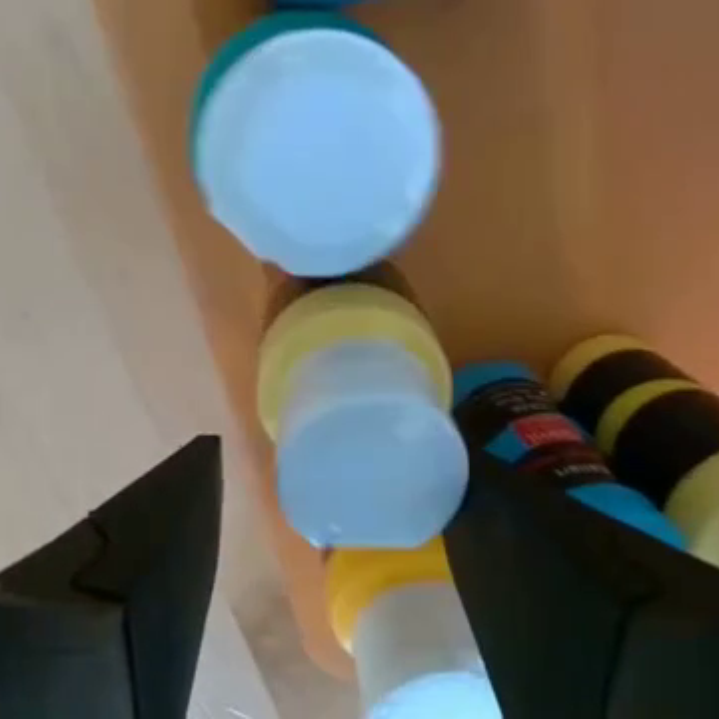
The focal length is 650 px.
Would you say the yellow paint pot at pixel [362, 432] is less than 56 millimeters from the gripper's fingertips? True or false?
True.
